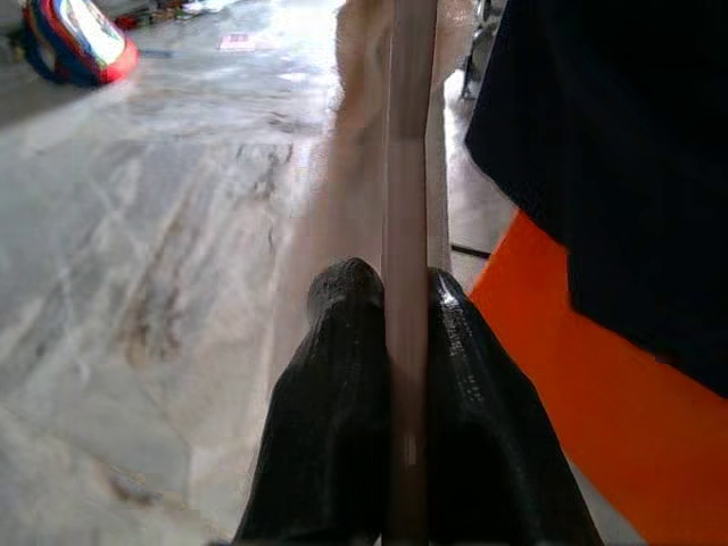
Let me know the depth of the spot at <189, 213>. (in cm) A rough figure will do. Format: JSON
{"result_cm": 110}
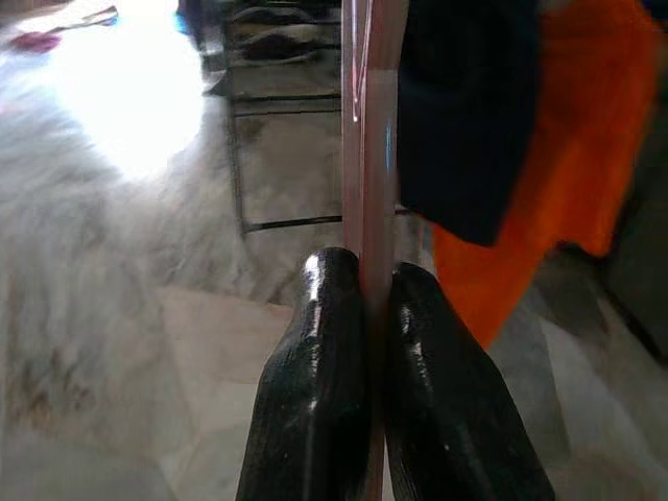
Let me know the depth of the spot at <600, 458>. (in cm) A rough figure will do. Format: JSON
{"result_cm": 83}
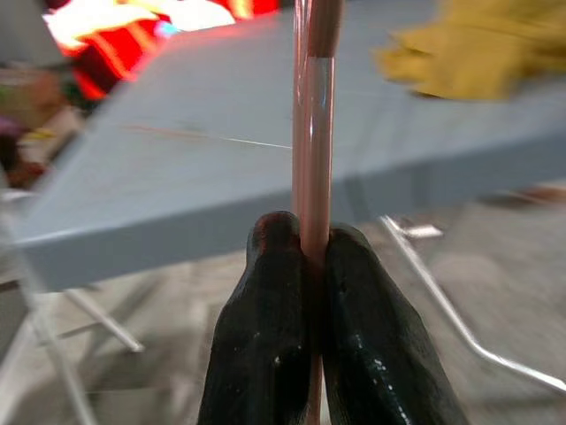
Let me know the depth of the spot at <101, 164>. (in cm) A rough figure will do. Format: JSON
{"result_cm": 35}
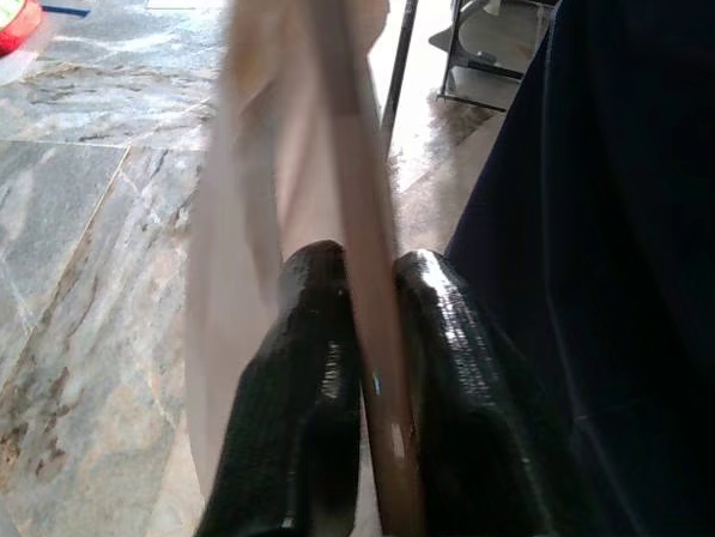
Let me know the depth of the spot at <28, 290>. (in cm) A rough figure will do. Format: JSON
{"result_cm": 89}
